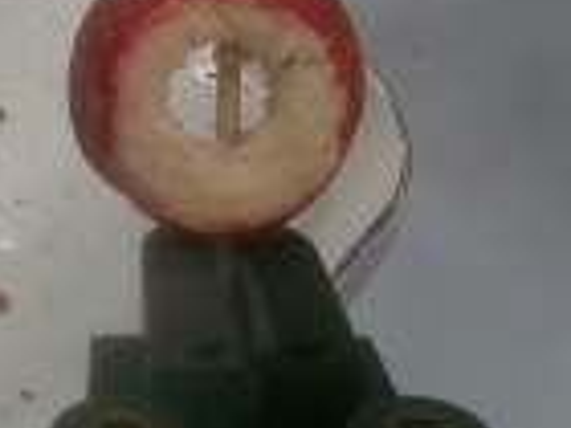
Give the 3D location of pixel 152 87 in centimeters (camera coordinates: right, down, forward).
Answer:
(-1.3, -1.2, 8.7)

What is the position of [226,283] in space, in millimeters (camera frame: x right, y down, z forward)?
(-7, 7, 95)

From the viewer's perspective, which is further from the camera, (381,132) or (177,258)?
(381,132)

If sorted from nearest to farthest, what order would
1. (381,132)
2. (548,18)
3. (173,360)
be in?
(173,360) → (381,132) → (548,18)

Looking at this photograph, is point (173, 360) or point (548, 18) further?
point (548, 18)

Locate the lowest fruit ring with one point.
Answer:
(214, 91)

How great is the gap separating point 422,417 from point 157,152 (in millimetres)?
36

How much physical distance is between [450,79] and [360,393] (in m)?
0.15

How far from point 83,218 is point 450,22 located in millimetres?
120

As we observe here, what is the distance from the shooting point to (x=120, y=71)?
0.09 meters

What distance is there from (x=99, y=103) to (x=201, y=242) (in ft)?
0.08

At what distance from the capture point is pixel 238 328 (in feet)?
0.29

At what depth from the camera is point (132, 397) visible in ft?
0.25

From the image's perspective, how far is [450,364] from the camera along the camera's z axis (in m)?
0.17

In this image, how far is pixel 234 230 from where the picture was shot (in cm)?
9.9

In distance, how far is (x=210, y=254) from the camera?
100mm

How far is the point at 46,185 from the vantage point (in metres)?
0.16

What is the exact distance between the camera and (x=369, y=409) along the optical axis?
0.247ft
